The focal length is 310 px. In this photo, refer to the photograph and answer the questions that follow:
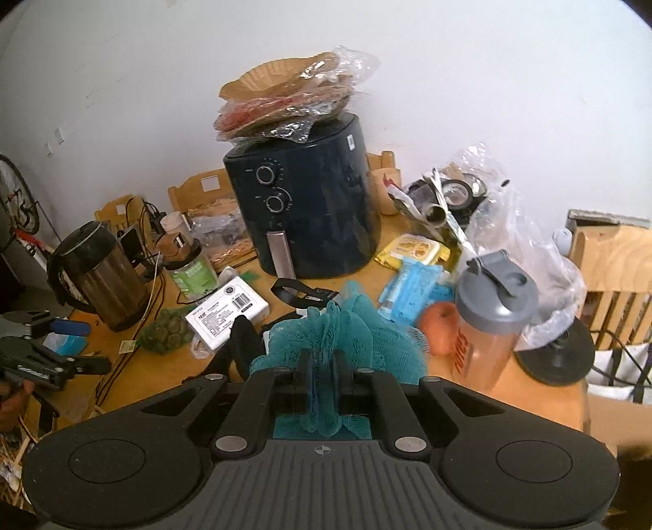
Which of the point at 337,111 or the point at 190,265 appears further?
the point at 190,265

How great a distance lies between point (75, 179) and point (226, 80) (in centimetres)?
107.1

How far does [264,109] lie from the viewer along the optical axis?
1.189 ft

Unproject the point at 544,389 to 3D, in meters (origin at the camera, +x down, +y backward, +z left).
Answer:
(0.145, -0.317, -0.303)

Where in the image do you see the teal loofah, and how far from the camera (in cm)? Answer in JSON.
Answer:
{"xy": [346, 330], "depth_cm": 14.2}

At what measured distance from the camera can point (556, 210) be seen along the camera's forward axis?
65.9 cm

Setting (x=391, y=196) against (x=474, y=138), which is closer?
(x=391, y=196)

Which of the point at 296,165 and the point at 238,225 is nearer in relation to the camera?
the point at 296,165

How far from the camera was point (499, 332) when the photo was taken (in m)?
0.25

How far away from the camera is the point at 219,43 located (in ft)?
2.05

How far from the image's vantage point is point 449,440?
0.07 m

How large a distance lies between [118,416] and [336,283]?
522mm

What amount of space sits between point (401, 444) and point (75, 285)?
76.5cm

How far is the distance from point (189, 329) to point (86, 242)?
1.001 feet

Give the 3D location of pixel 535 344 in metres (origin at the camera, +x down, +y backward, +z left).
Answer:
(0.076, -0.303, -0.262)

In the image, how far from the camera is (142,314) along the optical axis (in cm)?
64.6

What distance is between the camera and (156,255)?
2.563 feet

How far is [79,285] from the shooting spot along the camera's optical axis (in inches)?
21.27
